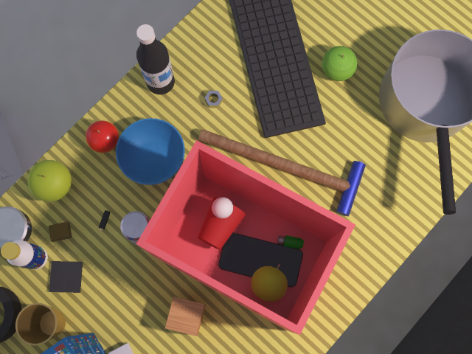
| distance from camera to the spot at pixel [130, 119] (cm) | 127 |
| straight-line distance the block near [60, 231] to the spot at pixel [389, 310] (cm) | 127 |
| lens-to-pot near [431, 95] distance (cm) | 128 |
| the spot at pixel [126, 130] z distance from camera (cm) | 122 |
